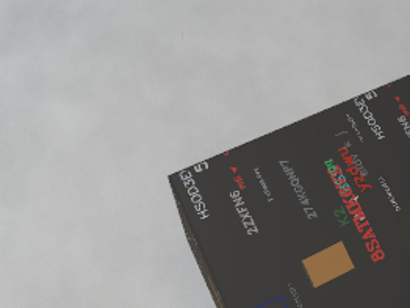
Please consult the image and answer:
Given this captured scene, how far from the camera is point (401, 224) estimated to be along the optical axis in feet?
0.352

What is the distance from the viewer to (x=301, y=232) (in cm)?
10.7

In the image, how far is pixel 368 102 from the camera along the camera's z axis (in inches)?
4.75

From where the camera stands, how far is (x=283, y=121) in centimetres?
21.9

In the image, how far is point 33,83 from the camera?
23.2cm
